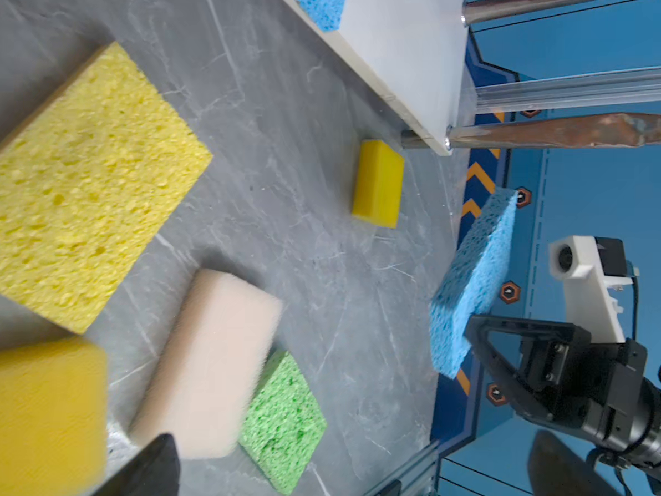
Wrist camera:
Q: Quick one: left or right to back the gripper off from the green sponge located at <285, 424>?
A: right
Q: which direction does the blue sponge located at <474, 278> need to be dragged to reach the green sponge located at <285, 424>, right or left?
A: left
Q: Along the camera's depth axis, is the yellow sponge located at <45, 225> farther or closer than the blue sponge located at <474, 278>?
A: closer
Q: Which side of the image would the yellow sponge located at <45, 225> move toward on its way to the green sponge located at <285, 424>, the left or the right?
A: right
